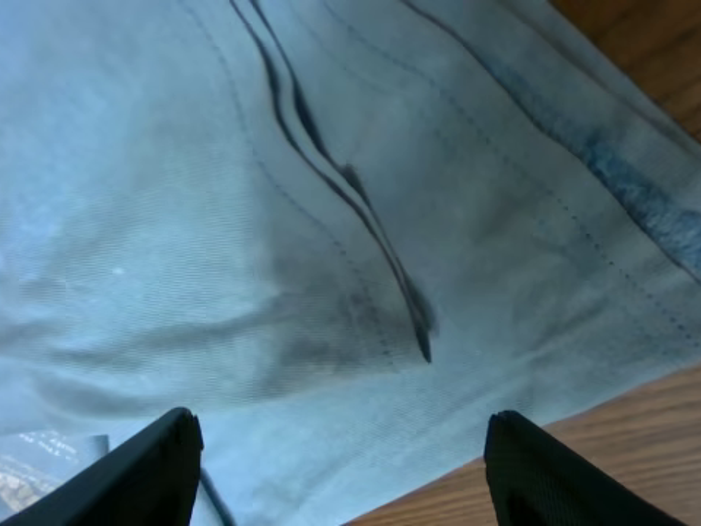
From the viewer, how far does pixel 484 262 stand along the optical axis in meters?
0.122

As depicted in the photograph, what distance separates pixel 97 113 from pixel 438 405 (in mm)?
130

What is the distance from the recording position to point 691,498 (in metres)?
0.153

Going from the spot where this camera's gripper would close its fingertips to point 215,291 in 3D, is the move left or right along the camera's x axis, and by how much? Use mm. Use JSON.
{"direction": "left", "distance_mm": 37}

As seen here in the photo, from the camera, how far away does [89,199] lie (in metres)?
0.129

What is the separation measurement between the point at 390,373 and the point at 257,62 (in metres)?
0.094

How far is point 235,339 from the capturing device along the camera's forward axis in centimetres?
14.1

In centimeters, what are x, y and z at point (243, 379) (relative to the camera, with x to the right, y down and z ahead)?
(-3.3, 3.5, 14.3)

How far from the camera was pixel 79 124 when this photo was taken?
12.0cm

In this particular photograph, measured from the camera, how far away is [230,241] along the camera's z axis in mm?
129

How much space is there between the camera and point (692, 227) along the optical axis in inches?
4.17

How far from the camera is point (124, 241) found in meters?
0.132

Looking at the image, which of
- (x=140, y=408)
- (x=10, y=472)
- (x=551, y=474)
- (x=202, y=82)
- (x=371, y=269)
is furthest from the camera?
(x=10, y=472)

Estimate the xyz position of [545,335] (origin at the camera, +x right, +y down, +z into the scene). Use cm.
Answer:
(5.3, 2.0, 13.0)

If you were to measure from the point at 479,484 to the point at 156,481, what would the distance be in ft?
0.433

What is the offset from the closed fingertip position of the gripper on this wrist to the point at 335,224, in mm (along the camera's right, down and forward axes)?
(-2, -44, 28)

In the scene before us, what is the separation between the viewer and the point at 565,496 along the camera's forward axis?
6.4 centimetres

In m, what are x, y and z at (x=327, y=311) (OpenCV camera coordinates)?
(-0.007, 0.014, 0.137)

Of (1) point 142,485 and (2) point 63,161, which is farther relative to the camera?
(2) point 63,161

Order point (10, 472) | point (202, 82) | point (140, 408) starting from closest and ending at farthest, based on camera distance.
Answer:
point (202, 82)
point (140, 408)
point (10, 472)

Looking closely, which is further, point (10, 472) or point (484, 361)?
point (10, 472)

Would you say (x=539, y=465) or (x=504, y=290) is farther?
(x=504, y=290)

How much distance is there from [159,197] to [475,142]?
0.082m

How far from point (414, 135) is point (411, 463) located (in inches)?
4.78

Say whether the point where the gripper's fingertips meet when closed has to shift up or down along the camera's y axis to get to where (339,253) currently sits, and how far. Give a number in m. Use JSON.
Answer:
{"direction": "up", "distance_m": 0.037}

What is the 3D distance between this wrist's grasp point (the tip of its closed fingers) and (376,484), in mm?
104

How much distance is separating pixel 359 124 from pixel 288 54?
2.2 cm
